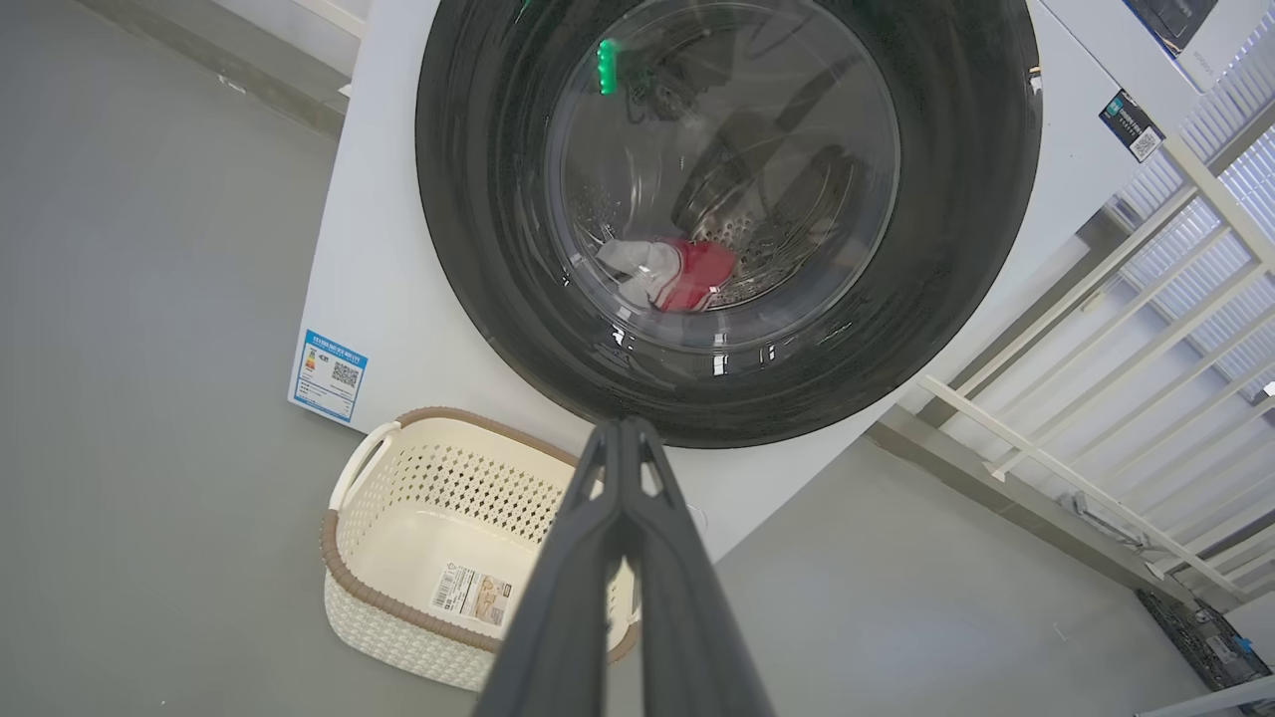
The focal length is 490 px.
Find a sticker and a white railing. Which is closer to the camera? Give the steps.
Sticker: pixel (330, 376), depth ≈ 50.7 cm
White railing: pixel (1152, 456), depth ≈ 110.0 cm
Compare the depths: 50.7 < 110.0
Closer to the camera: sticker
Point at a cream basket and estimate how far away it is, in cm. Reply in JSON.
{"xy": [444, 501], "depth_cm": 55.1}
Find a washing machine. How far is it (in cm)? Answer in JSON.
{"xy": [692, 207], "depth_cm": 46.0}
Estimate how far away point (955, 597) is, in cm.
94.7
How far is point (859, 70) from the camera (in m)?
0.34
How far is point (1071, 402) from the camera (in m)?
1.09
